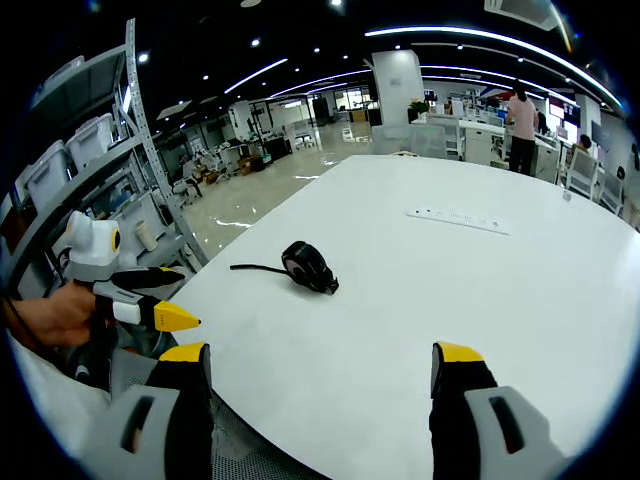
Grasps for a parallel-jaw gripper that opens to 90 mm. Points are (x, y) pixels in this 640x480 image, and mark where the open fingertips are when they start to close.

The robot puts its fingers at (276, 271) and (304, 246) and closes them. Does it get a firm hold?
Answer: Yes

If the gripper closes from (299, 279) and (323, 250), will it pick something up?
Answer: Yes

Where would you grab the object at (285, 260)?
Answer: [[280, 263], [327, 258]]

